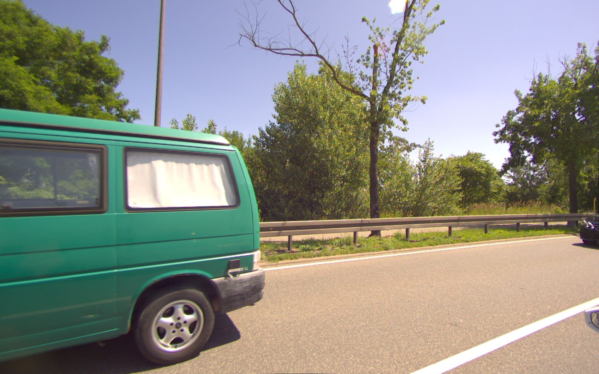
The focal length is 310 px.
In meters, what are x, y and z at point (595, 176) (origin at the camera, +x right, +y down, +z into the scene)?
(21.30, -0.91, 22.27)

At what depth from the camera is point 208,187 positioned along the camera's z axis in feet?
9.37

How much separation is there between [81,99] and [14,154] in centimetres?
1582

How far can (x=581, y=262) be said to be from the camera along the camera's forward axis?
677 centimetres

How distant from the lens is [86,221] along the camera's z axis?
224 centimetres

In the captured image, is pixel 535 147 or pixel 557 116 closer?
pixel 557 116

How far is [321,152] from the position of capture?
13.7m

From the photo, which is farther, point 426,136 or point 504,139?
point 426,136

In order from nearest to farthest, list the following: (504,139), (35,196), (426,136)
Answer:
1. (35,196)
2. (504,139)
3. (426,136)

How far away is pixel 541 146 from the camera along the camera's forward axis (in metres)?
17.0

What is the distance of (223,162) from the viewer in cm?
297

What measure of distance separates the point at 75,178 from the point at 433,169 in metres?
22.4

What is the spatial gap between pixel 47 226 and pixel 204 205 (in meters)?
1.08

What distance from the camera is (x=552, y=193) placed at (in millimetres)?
27488

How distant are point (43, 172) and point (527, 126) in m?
17.4

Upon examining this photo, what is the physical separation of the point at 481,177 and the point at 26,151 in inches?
1195

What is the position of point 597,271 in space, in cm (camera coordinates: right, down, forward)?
(572, 154, 595)

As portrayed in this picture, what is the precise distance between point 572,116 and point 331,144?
11022 millimetres

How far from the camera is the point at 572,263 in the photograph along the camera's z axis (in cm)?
660

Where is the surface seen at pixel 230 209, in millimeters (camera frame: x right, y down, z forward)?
(-660, 177, 2844)

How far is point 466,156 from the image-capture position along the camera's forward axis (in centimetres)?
2584

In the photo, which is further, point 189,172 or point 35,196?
point 189,172

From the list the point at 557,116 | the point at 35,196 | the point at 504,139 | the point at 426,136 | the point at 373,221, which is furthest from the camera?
the point at 426,136
